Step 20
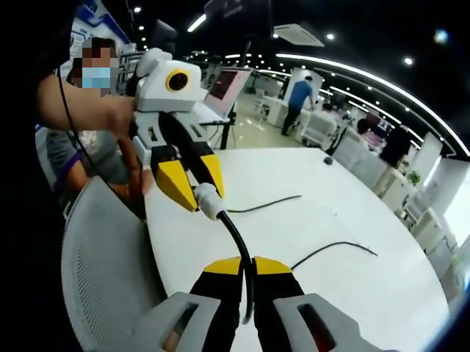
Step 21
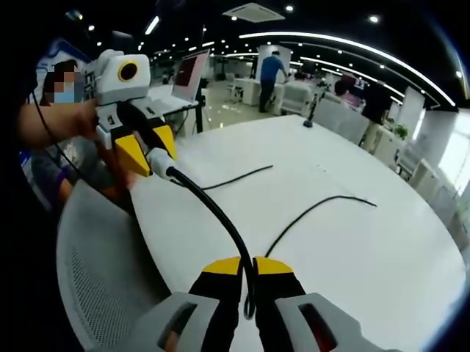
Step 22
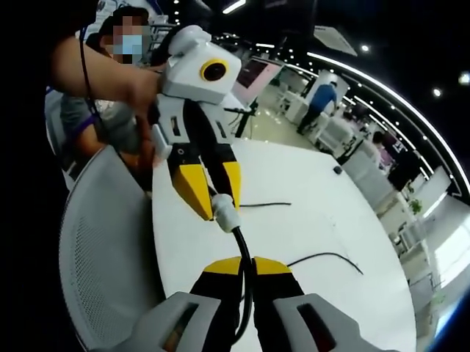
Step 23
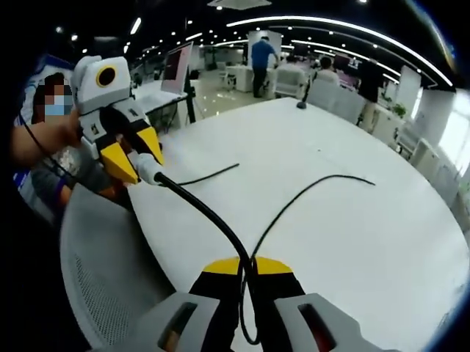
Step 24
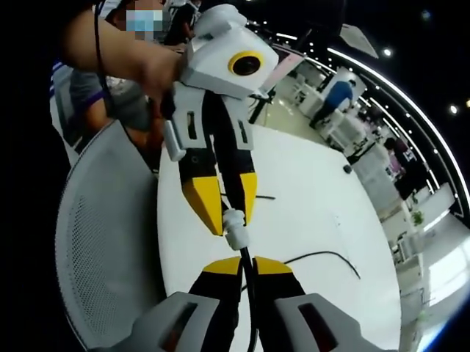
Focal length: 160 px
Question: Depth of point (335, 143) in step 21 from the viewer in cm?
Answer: 79.1 centimetres, roughly.

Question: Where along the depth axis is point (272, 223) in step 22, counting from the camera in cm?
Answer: Its depth is about 42.9 centimetres.

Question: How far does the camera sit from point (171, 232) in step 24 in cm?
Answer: Around 28.2 centimetres.

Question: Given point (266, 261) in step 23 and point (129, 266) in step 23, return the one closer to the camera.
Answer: Point (266, 261) in step 23, I think.

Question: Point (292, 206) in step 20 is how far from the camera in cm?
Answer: It's 50.2 centimetres away.

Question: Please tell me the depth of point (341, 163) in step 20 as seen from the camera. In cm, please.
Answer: It's roughly 109.6 centimetres from the lens.

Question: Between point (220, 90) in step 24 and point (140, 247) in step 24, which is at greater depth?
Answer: Point (140, 247) in step 24 is the more distant one.

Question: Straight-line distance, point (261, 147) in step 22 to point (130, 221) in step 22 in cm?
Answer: Around 61.9 centimetres.

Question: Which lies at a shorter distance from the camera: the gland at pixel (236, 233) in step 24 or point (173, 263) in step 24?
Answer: The nearer one is the gland at pixel (236, 233) in step 24.

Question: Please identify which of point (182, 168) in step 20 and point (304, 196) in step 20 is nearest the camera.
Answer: Going with point (182, 168) in step 20.

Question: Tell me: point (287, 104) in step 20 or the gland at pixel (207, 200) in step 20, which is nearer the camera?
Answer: It's the gland at pixel (207, 200) in step 20.

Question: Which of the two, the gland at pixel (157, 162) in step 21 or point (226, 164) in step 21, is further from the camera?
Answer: Point (226, 164) in step 21 is more distant.

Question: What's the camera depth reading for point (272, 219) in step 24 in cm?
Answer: Point (272, 219) in step 24 sits about 40.4 centimetres away.

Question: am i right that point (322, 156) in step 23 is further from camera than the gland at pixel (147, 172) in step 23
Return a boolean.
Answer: True

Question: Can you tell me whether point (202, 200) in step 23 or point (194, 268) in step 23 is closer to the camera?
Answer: Going with point (194, 268) in step 23.

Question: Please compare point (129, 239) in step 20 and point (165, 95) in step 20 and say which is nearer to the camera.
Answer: Point (165, 95) in step 20.

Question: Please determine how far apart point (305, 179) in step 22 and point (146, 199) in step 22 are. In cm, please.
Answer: That's roughly 63.4 centimetres.

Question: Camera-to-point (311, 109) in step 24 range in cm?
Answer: Estimated at 343.7 centimetres.

